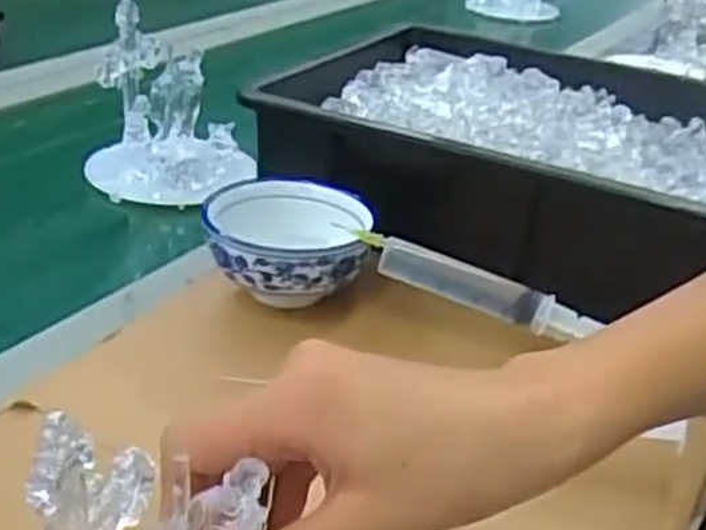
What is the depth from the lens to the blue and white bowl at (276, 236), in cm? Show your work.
Edge pixels: (201, 222), (374, 222)
Real span parallel to the image plane ≈ 10.1 cm
Apparent span = 374 - 201 = 173 px
Focal length ≈ 910 px
Depth = focal length × real span / apparent span = 910 × 10.1 / 173 = 53.1 cm
